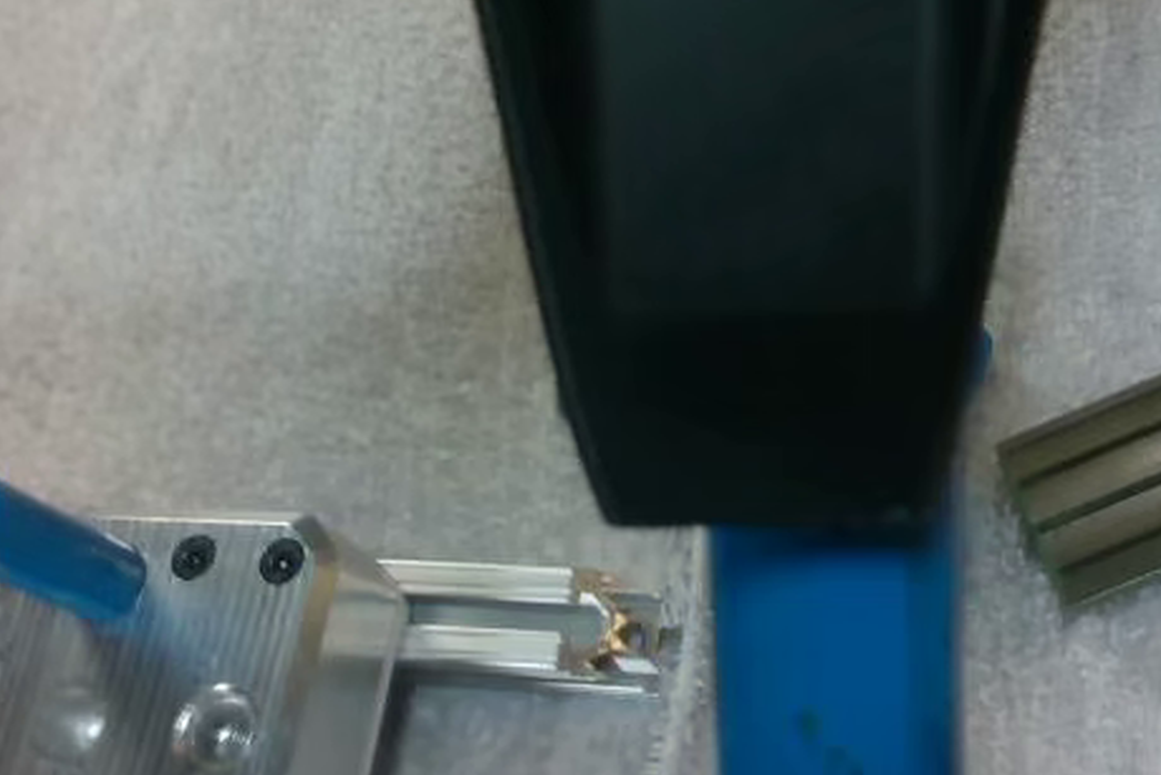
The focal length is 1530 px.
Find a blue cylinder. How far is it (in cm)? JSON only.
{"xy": [11, 536], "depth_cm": 30.4}
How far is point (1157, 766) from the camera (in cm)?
32.6
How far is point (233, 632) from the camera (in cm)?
32.8
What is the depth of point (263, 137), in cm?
46.0
